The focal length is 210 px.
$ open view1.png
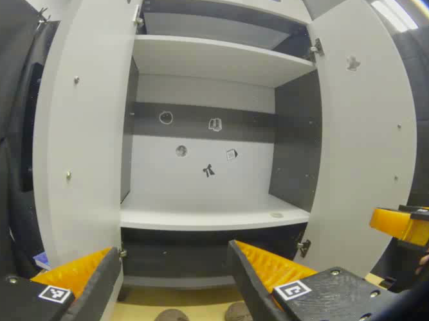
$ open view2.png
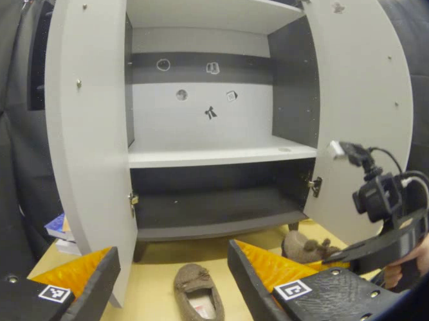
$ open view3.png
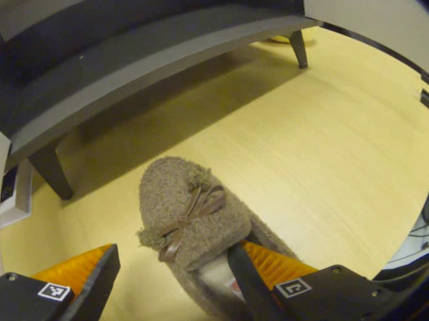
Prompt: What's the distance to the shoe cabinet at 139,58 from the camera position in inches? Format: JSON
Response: {"value_in": 6.6}

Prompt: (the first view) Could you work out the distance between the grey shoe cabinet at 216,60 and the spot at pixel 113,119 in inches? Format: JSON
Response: {"value_in": 13.2}

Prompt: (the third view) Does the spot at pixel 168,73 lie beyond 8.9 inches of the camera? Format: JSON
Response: {"value": false}

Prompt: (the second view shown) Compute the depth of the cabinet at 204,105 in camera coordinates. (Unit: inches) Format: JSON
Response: {"value_in": 23.3}

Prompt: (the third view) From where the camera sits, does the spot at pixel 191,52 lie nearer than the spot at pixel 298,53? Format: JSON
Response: {"value": true}

